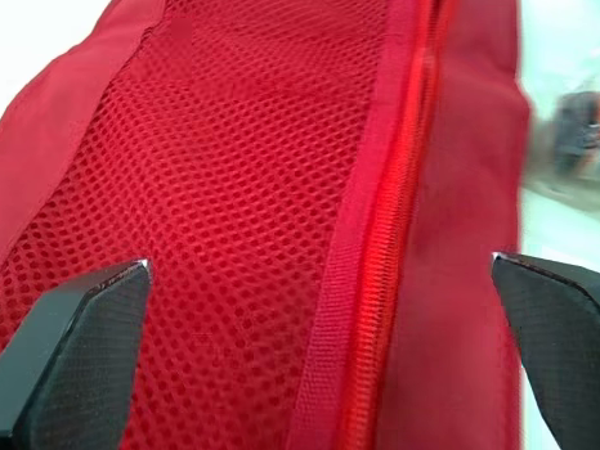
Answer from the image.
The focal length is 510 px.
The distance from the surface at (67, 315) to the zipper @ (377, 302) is 3.4 in.
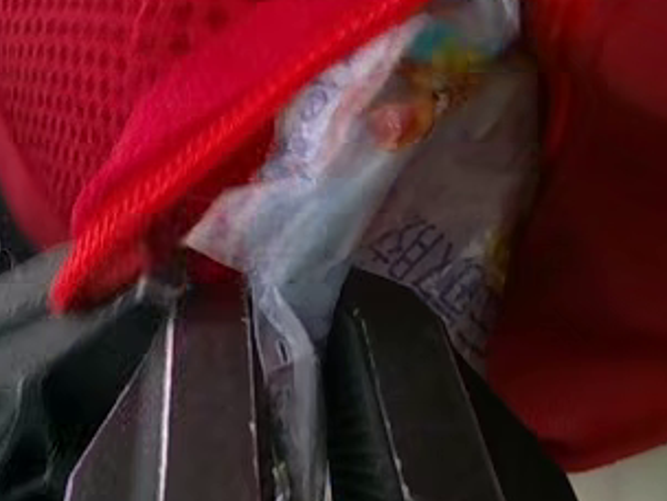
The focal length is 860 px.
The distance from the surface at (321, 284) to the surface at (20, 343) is 1.7 in.
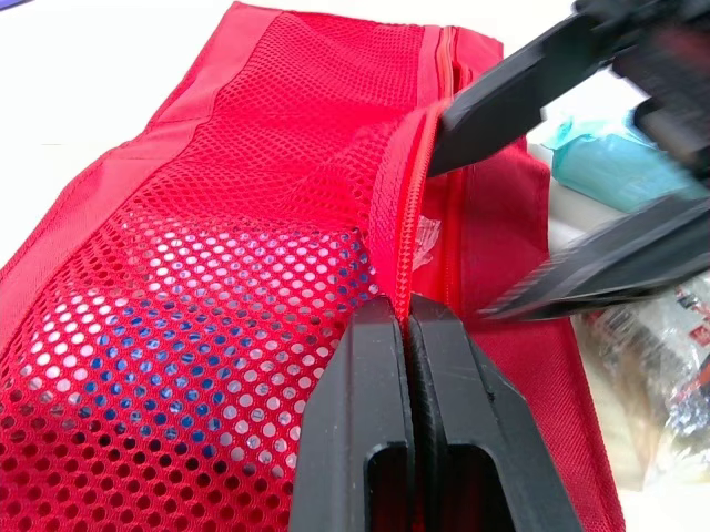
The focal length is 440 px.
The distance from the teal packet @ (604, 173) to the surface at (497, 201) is 1.9 in.
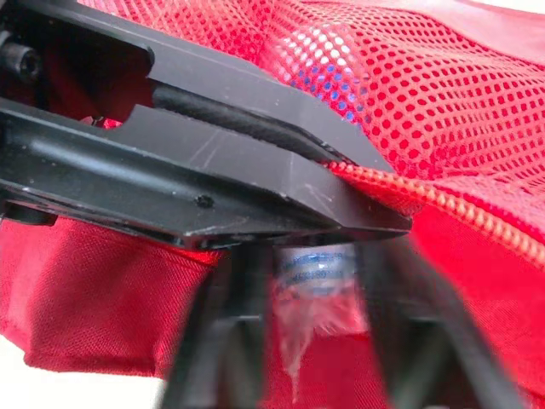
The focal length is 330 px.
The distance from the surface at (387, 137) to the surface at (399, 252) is 1.5 in.
